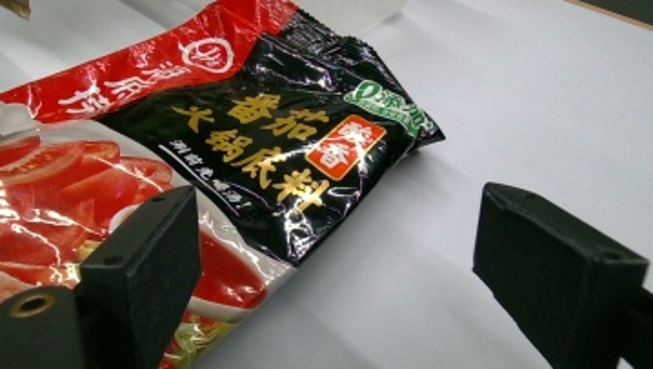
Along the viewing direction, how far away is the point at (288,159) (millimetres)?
150mm
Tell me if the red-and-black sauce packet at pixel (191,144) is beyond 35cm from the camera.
nope
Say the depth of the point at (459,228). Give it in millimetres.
174mm
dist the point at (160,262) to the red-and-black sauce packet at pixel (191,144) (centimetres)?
8.5cm
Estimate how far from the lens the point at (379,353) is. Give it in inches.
5.2in
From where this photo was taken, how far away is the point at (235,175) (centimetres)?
14.3cm
